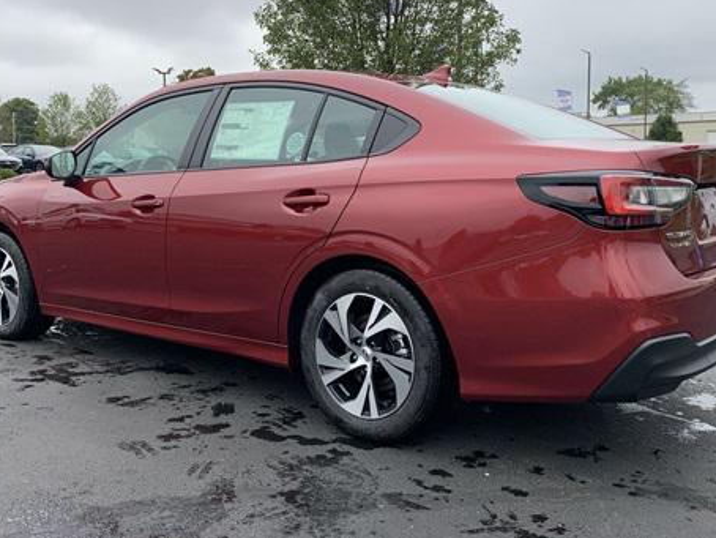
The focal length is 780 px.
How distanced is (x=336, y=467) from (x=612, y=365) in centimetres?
113

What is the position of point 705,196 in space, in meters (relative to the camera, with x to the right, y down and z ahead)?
(1.40, -0.29, 3.12)

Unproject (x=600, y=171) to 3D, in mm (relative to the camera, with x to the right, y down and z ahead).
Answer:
(864, -349, 2765)

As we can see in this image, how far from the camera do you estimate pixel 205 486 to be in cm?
292

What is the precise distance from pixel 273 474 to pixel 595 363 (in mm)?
1284

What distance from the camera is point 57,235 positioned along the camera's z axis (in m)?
4.50

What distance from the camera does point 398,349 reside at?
321 centimetres

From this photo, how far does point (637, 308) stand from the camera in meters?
2.71

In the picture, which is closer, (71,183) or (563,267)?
(563,267)

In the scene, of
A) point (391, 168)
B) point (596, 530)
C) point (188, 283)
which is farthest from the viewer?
point (188, 283)

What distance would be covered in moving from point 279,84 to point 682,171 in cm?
189

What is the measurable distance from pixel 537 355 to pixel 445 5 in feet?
39.1

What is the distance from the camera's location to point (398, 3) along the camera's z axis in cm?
1354

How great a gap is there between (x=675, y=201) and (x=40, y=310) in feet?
12.2

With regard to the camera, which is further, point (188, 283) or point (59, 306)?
point (59, 306)

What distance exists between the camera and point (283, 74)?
3784mm

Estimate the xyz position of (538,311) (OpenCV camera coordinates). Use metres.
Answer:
(0.66, 0.15, 2.84)

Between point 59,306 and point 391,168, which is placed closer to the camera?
point 391,168

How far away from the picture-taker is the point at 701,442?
11.1ft

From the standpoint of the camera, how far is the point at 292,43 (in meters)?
13.6

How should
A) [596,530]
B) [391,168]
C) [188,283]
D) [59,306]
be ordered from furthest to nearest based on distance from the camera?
[59,306]
[188,283]
[391,168]
[596,530]

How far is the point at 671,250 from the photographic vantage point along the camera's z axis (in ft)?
9.32

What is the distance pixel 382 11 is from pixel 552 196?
1147cm
